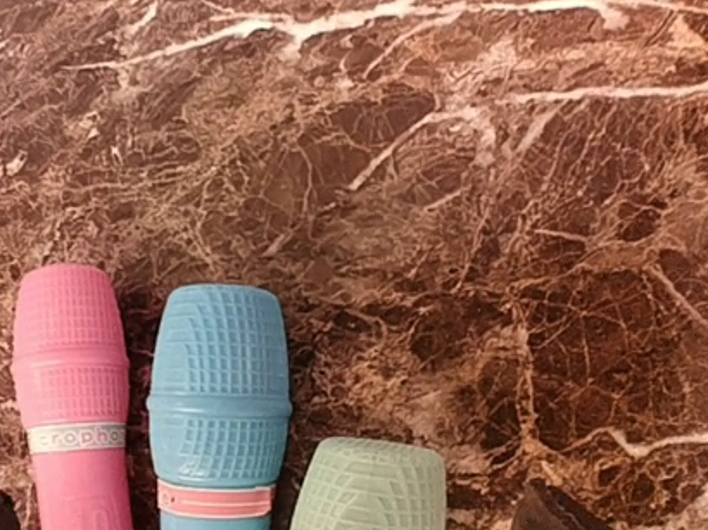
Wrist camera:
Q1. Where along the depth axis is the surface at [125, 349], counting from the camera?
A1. About 0.204 metres.

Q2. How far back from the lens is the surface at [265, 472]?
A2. Roughly 0.166 metres.

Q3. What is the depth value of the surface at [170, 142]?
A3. It's 0.247 metres away.

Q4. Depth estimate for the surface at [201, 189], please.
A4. It's about 0.234 metres away.

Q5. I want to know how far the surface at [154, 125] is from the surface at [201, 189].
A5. The distance is about 0.047 metres.

